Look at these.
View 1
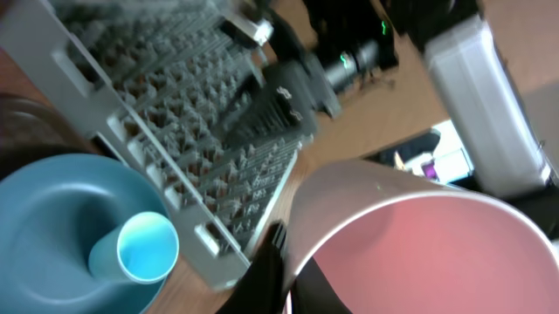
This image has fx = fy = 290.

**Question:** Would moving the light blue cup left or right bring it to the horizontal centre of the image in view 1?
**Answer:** right

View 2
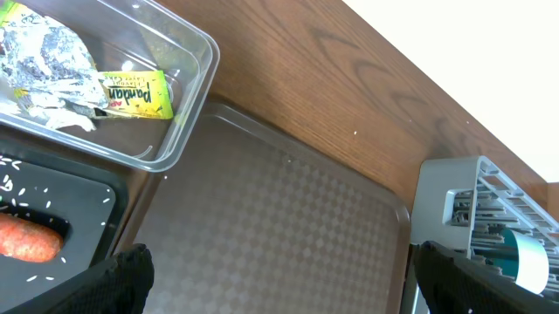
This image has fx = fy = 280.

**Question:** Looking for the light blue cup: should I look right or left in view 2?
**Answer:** right

